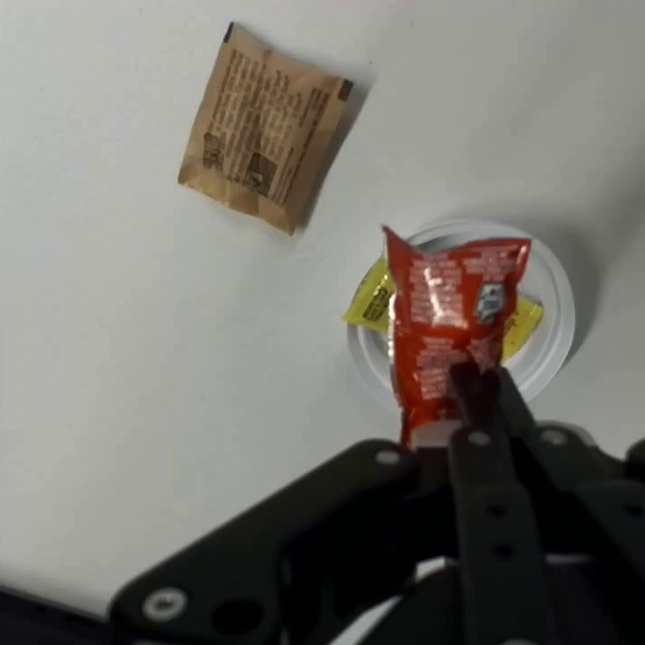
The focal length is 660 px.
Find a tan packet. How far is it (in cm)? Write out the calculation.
Position in the image: (270, 110)
Opposite edges: (234, 209), (289, 57)
Size in pixels = sqrt((289 - 234)^2 + (209 - 57)^2) = 162 px
True size: about 6.1 cm
Depth = focal length * true size / size in pixels = 660 * 6.1 / 162 = 24.9 cm
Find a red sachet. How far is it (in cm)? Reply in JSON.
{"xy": [453, 301], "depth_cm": 15.0}
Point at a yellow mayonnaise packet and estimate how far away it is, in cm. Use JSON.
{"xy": [365, 314], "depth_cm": 26.4}
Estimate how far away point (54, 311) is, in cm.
28.0
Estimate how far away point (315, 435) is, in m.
0.313
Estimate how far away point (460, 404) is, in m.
0.147
